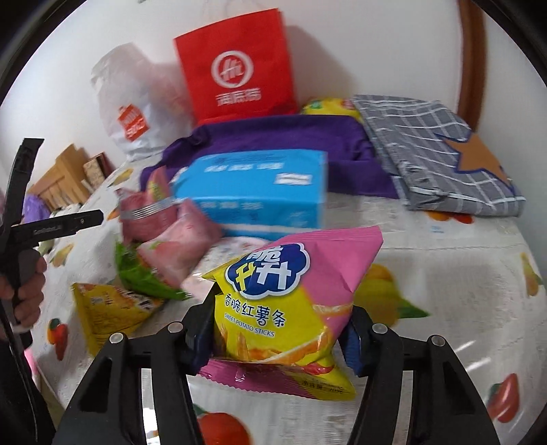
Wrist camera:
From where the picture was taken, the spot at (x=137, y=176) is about 0.375 m away.
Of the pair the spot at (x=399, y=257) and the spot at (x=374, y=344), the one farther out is the spot at (x=399, y=257).
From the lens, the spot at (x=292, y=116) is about 0.371 m away.
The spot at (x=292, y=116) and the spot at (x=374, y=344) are 0.410 m apart.
